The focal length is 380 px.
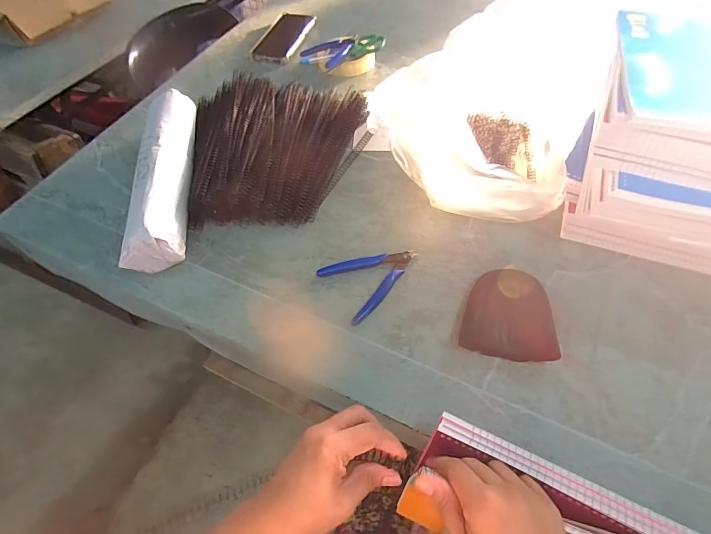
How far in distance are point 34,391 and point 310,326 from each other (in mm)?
1279

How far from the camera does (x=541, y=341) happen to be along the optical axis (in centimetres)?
37.9

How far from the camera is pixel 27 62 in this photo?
1.101m

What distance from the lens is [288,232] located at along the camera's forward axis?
0.516m

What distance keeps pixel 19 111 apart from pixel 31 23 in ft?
1.218

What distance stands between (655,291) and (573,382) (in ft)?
0.540

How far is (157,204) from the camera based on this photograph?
1.590ft

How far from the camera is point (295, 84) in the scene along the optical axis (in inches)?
25.95

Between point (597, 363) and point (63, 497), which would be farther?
point (63, 497)

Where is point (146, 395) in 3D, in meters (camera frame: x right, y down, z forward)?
(-0.685, 0.425, 1.265)

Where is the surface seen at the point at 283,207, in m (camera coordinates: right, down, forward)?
(-0.095, -0.079, 0.508)

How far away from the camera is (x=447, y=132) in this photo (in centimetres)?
48.3

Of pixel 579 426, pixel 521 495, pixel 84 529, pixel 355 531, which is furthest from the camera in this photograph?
pixel 84 529

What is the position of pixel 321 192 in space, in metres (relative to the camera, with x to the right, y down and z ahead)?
(-0.048, -0.106, 0.544)

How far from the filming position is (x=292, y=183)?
1.722ft

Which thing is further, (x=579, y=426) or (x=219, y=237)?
(x=219, y=237)

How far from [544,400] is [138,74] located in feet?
3.821

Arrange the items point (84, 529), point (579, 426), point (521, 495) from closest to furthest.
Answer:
point (521, 495)
point (579, 426)
point (84, 529)

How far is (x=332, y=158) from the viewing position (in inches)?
22.56

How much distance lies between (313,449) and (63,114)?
141.2cm

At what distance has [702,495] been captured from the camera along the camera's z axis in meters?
0.315

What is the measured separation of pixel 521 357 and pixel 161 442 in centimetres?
124.4

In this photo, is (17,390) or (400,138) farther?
(17,390)
